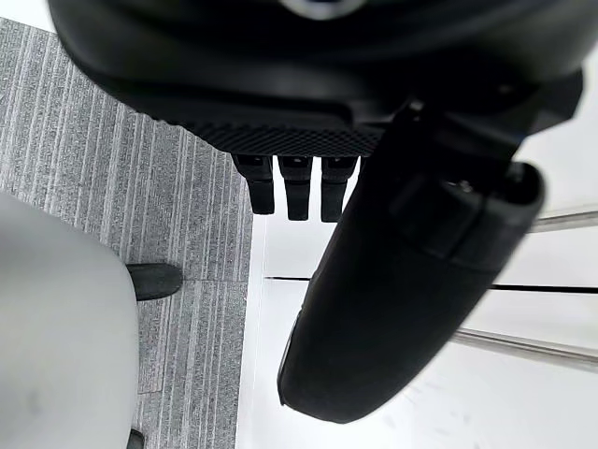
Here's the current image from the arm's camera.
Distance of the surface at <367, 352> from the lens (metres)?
0.054 metres
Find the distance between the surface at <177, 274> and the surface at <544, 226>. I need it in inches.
22.5 inches
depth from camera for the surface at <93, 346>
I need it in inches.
6.8 inches
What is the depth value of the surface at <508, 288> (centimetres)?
16.2 centimetres
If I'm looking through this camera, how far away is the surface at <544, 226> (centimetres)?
14.2 centimetres
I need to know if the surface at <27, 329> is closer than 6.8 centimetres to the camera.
no
